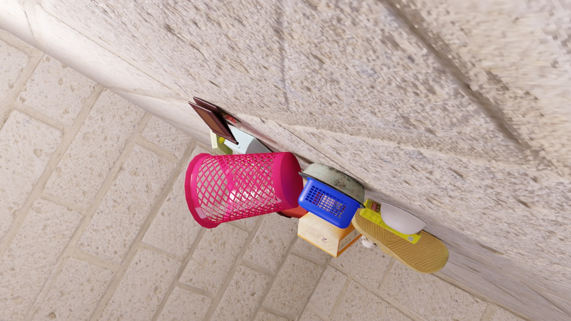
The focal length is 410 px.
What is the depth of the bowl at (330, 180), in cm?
86.0
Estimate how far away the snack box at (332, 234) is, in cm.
122.7
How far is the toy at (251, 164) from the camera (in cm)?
131.4
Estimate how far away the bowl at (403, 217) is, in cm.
91.6
